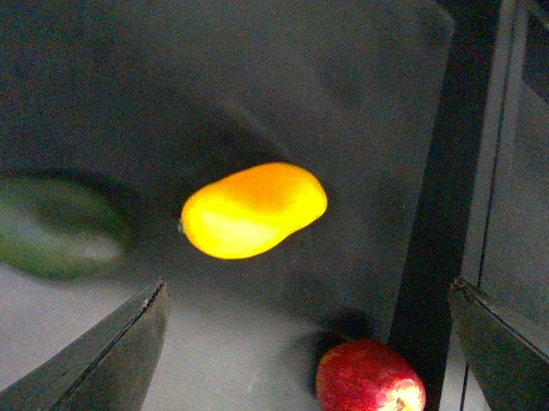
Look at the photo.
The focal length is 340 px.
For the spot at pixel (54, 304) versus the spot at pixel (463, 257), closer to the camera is the spot at pixel (54, 304).
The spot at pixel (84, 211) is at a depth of 20.9cm.
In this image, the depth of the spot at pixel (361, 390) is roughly 24.3cm.
